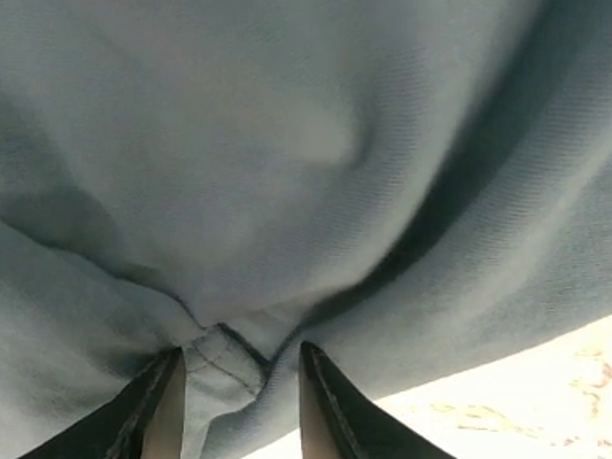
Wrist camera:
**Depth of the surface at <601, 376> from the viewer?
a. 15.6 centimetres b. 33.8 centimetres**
a. 15.6 centimetres

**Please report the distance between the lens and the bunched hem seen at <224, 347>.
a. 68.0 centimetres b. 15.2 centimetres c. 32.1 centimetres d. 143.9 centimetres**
b. 15.2 centimetres

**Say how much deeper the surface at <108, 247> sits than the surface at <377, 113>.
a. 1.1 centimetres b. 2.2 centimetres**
b. 2.2 centimetres

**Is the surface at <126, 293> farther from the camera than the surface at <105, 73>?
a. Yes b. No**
a. Yes

